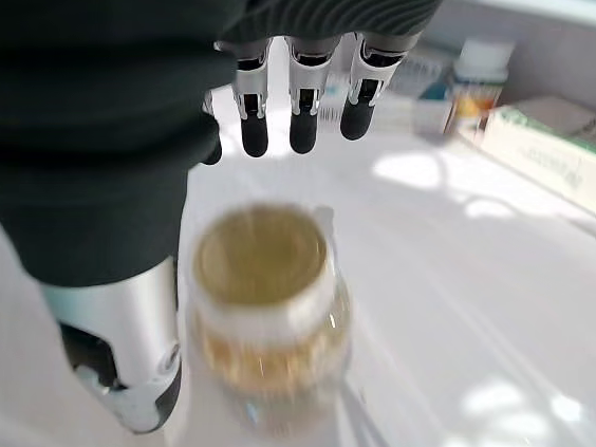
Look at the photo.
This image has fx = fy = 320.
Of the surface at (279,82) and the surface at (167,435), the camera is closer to the surface at (167,435).
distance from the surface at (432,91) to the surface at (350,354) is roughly 23.9 cm
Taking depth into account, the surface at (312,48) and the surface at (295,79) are 1.9 cm apart.
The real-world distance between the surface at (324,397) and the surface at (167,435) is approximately 6.9 cm.
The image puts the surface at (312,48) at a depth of 12.0 cm.
